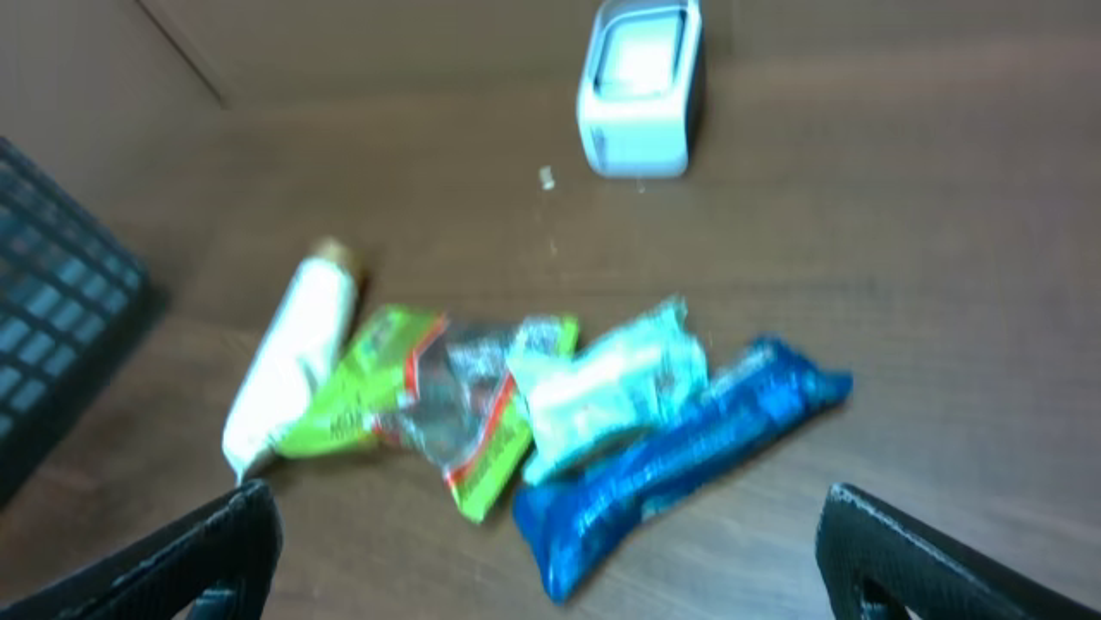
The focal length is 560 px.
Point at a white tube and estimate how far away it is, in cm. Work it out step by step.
Position in the image: (296, 359)
Endpoints: (237, 479), (348, 251)
Apparent span = sqrt((348 - 237)^2 + (479 - 251)^2) = 254 px
Physical span ≈ 20.0 cm
Distance from the camera = focal length * physical span / apparent span = 560 * 20.0 / 254 = 44.1 cm
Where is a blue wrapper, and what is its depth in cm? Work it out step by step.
Position in the image: (575, 515)
Endpoints: (534, 551), (804, 358)
Apparent span = sqrt((804 - 534)^2 + (551 - 358)^2) = 332 px
Physical span ≈ 17.9 cm
Distance from the camera = focal length * physical span / apparent span = 560 * 17.9 / 332 = 30.2 cm
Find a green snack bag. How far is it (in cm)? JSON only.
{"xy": [418, 393], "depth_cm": 38.9}
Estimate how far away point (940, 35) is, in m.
0.456
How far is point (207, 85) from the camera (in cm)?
93.6
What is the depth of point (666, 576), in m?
0.287
